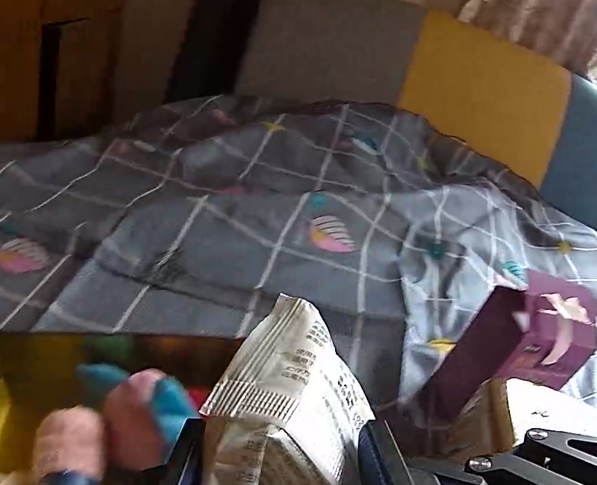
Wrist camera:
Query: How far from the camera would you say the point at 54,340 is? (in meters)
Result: 0.286 meters
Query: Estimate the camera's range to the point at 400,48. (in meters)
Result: 0.956 meters
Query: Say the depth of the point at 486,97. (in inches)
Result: 37.1 inches
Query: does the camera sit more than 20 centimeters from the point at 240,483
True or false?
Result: false
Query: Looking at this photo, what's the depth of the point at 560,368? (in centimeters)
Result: 33.7 centimeters
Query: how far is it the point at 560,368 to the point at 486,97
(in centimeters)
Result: 77.7 centimeters
